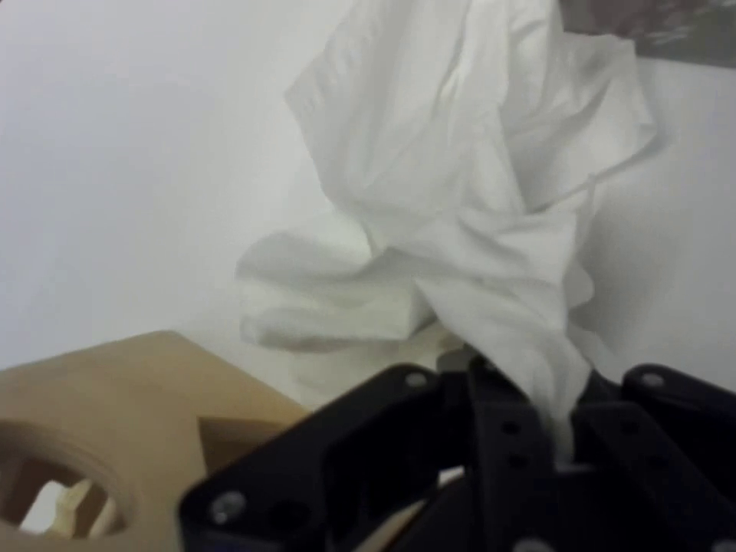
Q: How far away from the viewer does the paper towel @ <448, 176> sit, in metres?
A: approx. 0.154m
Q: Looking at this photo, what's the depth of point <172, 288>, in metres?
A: approx. 0.238m
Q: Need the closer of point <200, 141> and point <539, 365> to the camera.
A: point <539, 365>
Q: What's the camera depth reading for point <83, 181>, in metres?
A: approx. 0.245m
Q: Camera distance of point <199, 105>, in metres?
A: approx. 0.230m
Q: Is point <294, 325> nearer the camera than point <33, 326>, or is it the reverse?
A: point <294, 325>
